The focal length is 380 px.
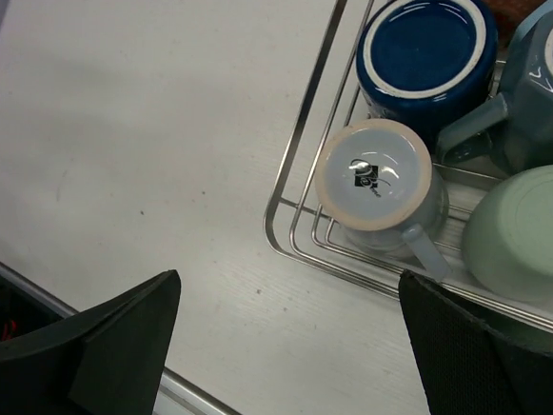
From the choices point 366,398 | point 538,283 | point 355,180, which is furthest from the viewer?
point 366,398

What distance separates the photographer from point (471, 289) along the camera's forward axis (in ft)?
0.940

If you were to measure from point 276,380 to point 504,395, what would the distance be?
0.302m

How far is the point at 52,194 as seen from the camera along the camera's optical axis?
510mm

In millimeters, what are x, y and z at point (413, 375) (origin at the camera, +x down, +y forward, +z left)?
(137, 296, -112)

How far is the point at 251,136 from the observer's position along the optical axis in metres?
0.393

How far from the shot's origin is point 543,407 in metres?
0.061

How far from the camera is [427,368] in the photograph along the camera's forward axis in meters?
0.113

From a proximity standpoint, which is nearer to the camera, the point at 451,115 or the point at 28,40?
the point at 451,115

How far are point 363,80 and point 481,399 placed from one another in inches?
7.78

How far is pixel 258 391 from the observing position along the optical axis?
0.349 meters

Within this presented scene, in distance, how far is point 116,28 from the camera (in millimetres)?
503

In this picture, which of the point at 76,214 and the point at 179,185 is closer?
the point at 179,185

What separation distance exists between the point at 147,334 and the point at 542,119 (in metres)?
0.197

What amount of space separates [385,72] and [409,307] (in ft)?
0.503

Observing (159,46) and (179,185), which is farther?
(159,46)

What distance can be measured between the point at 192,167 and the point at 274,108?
11.1 centimetres

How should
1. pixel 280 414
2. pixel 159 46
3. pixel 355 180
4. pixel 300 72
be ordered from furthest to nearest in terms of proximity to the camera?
pixel 159 46 > pixel 300 72 > pixel 280 414 > pixel 355 180

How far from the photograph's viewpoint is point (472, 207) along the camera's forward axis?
295 mm

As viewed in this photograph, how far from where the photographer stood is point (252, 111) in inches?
15.61

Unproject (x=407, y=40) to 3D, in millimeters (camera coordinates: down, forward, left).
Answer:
(-101, 226, -80)

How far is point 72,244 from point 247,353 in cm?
27.8

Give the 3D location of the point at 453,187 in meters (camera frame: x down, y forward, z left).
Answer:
(-0.016, 0.304, -0.146)
